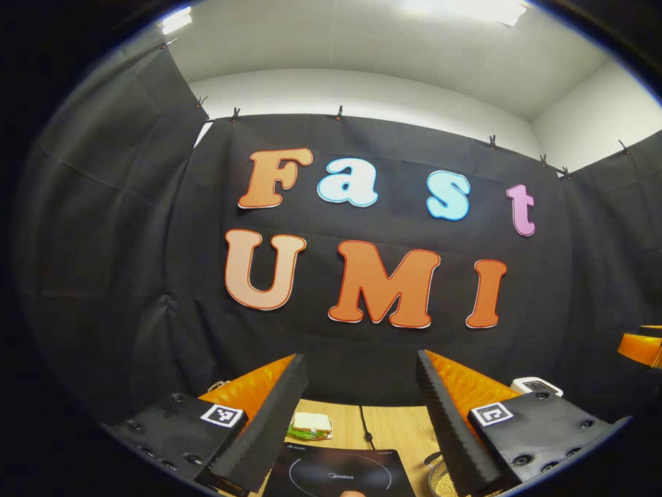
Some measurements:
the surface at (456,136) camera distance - 883 mm.
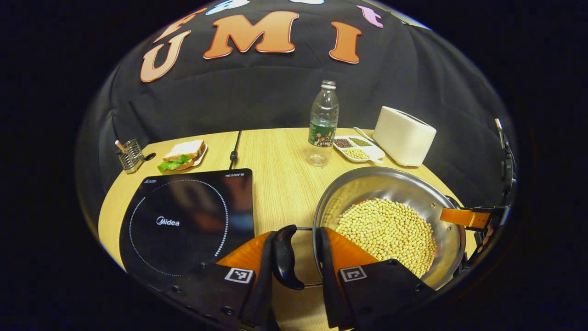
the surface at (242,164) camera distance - 340 mm.
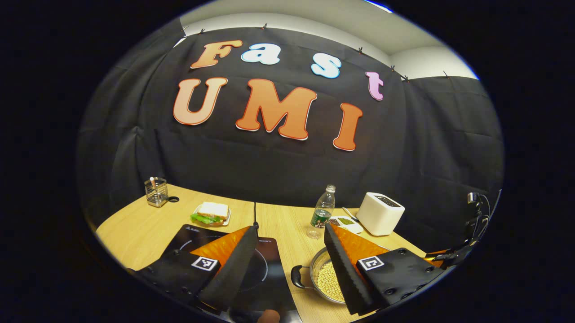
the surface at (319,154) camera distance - 685 mm.
